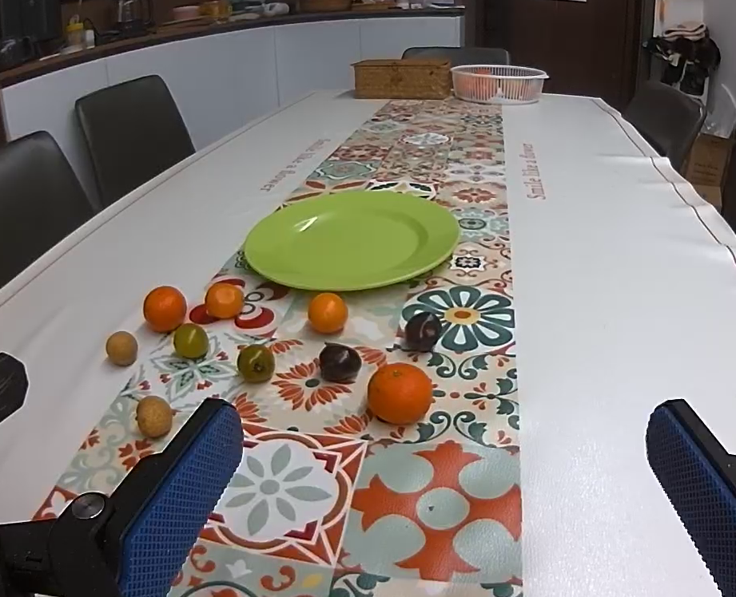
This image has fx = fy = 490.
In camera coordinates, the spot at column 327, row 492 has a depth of 265mm.
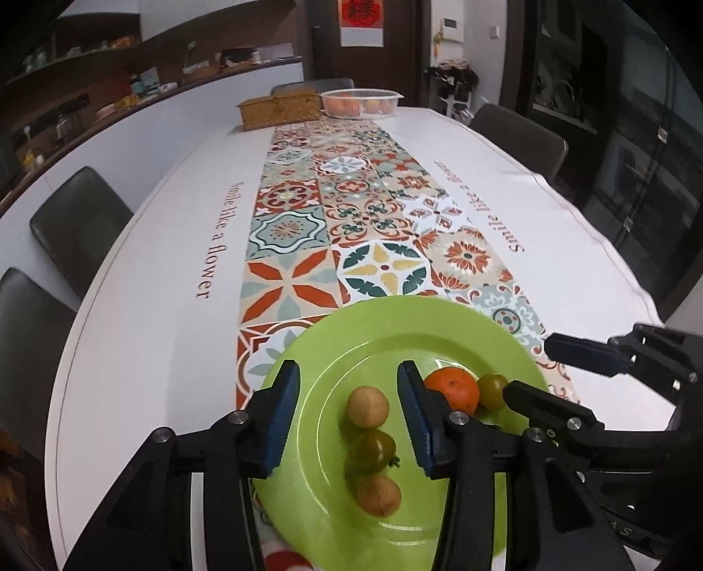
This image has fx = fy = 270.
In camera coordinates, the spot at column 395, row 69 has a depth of 1575mm.
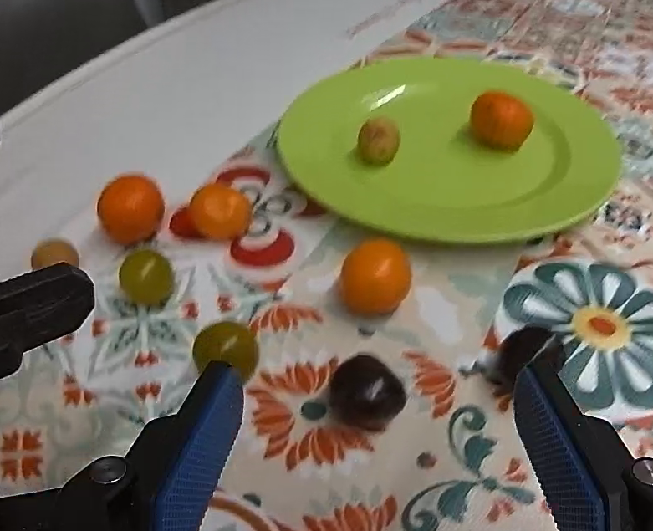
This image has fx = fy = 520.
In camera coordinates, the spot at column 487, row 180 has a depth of 290mm.
